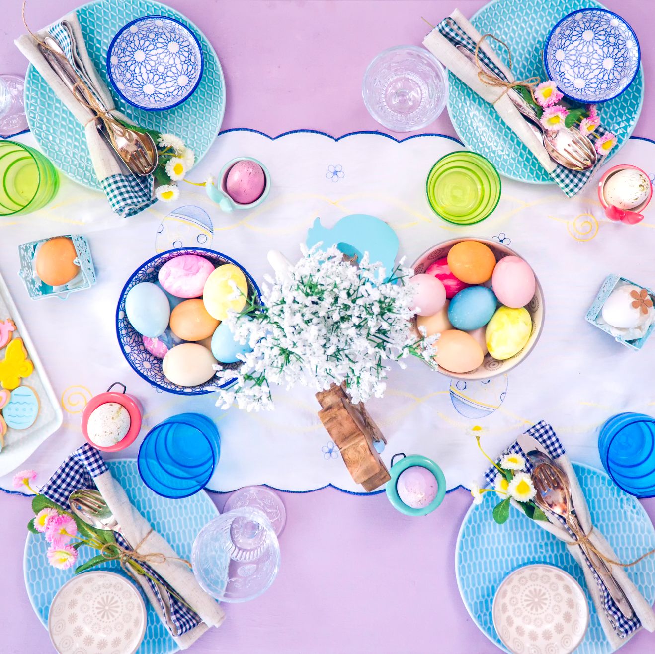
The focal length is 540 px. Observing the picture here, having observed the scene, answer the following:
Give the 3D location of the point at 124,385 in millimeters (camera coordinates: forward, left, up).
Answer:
(1037, 392, -114)

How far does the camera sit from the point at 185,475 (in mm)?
1001

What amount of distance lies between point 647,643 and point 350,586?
0.58m

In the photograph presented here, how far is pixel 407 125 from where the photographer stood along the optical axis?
1.01 meters

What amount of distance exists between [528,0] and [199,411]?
97 cm

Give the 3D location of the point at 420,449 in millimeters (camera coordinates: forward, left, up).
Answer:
(1020, -176, -233)

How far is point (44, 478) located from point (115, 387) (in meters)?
0.23

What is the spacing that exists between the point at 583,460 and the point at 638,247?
1.36 ft

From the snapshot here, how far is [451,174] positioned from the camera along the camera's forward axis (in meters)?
1.01

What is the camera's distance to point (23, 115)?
104cm

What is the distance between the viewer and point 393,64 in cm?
104

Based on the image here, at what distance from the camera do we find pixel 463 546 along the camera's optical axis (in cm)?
101

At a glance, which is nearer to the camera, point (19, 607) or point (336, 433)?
point (336, 433)

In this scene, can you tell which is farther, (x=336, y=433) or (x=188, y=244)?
(x=188, y=244)

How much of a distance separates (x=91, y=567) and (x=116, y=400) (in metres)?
0.32

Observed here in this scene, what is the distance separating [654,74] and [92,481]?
1.31 metres

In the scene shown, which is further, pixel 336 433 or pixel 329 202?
pixel 329 202

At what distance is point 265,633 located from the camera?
106cm

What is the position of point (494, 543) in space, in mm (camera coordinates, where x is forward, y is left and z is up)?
(1006, -313, -406)

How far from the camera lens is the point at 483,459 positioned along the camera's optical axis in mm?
1015

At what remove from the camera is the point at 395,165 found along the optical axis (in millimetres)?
1013
